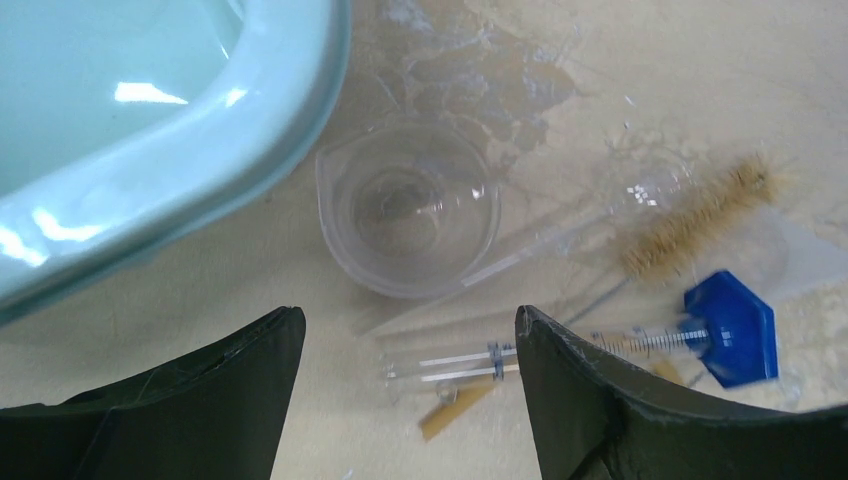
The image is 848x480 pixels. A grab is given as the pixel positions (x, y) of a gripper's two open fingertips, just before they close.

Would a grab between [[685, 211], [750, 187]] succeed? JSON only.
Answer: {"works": false, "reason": "finger_hits_object"}

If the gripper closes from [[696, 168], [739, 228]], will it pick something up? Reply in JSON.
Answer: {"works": true}

